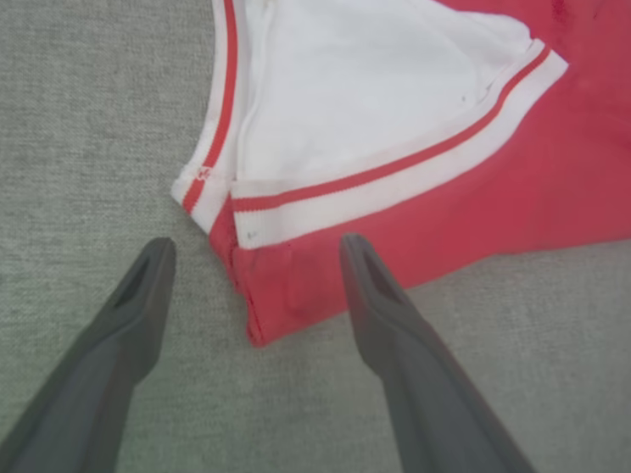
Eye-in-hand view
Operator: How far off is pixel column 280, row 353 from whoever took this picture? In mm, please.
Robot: 126
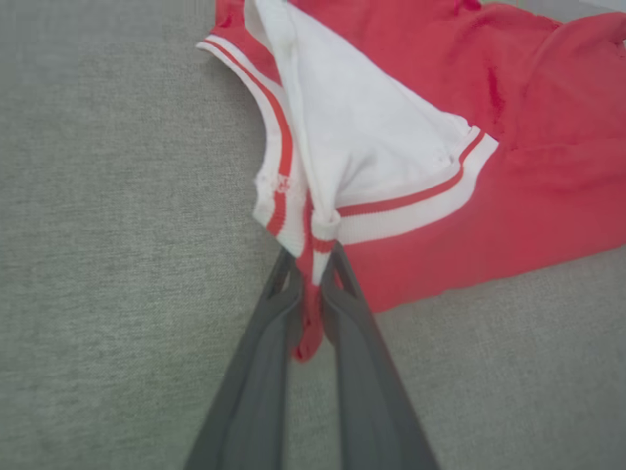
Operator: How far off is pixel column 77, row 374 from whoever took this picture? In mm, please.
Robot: 123
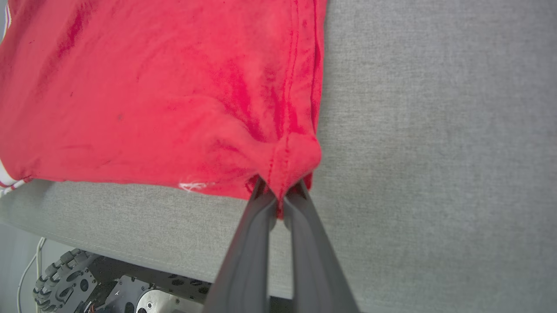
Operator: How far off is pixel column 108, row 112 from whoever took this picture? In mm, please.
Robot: 186
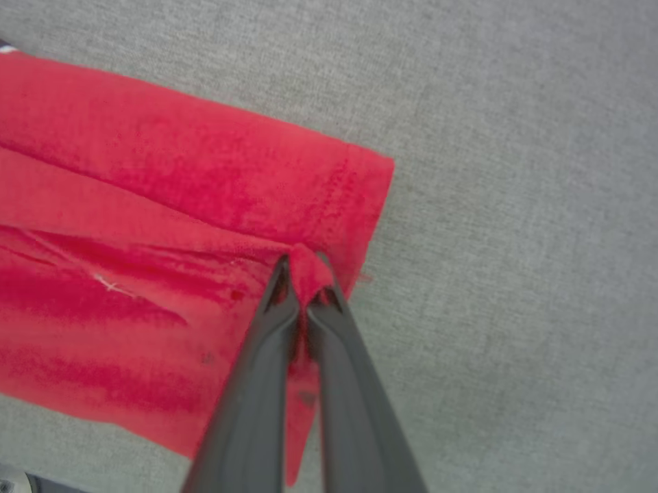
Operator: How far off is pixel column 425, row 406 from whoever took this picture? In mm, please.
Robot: 142
